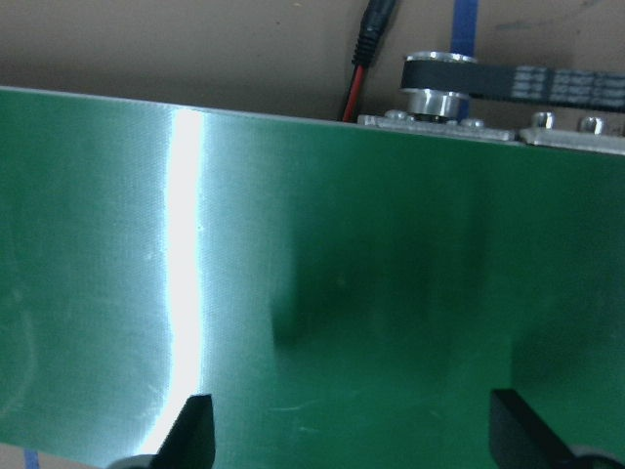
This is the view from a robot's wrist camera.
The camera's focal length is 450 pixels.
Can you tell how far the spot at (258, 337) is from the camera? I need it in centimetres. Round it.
17 centimetres
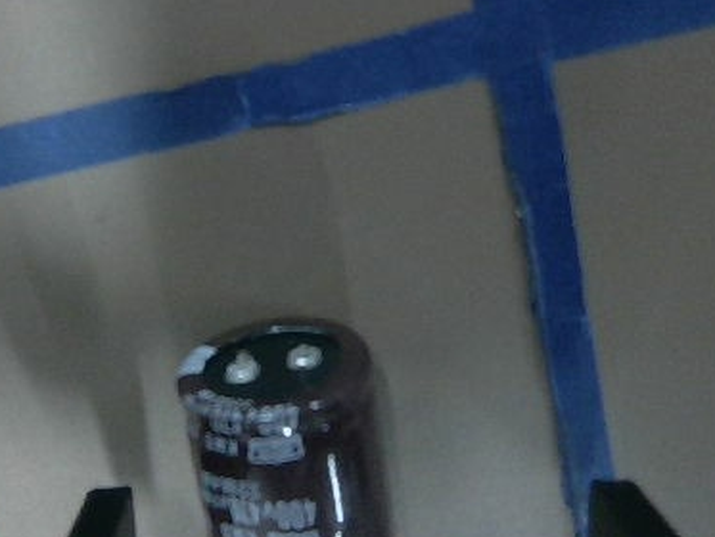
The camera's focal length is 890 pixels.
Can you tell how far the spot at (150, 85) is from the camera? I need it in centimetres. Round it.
14 centimetres
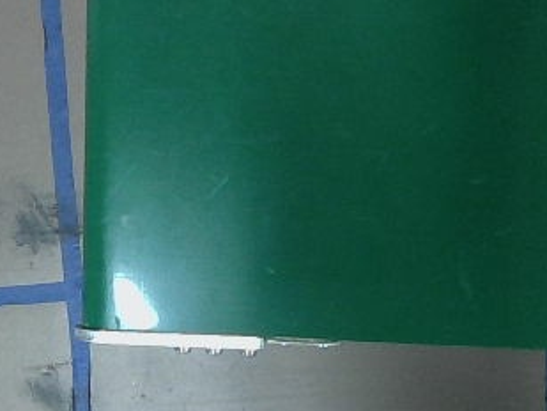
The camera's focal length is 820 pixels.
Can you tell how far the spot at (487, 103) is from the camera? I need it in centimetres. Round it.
35 centimetres
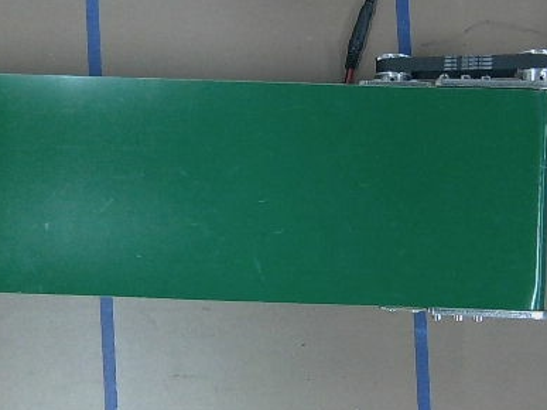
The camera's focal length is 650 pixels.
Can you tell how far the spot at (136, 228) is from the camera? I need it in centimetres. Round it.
46 centimetres
